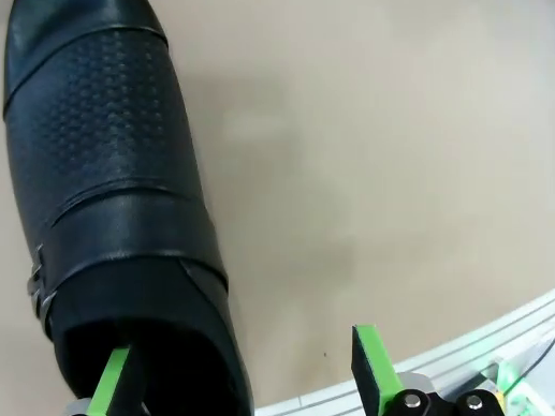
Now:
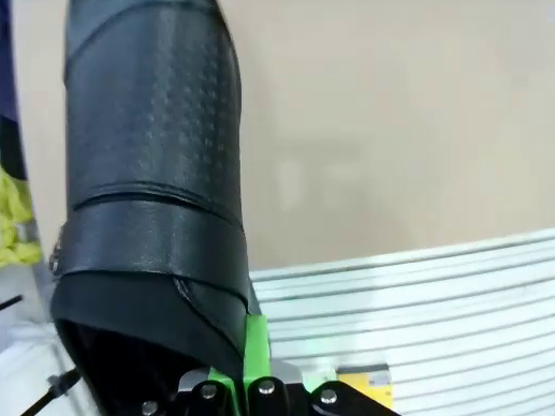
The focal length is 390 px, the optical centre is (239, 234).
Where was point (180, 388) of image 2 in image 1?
on the gripper
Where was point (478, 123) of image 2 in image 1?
hidden
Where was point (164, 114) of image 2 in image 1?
moved
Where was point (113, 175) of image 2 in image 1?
moved
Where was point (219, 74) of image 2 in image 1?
moved
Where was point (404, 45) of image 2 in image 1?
out of view
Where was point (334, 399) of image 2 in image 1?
on the gripper
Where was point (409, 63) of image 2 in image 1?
out of view
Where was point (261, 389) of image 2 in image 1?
on the gripper
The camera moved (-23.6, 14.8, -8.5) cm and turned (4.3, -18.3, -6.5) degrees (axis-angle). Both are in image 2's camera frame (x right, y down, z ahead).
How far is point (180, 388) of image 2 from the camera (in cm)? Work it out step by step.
In image 1: it moves with the camera, so can't triangulate
Depth ≈ 10.9 cm
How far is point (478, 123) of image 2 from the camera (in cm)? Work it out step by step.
In image 1: hidden, so can't triangulate
Depth ≈ 30.6 cm
